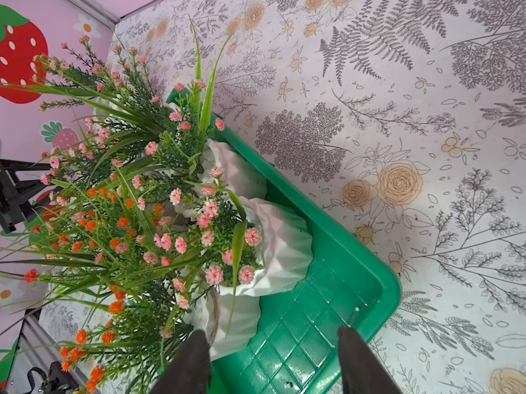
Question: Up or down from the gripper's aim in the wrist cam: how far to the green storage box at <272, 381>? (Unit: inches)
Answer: 8.3 in down

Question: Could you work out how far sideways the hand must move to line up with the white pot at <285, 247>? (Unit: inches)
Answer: 0.4 in to the right

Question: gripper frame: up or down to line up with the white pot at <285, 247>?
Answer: down

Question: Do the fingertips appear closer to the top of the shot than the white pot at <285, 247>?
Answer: no

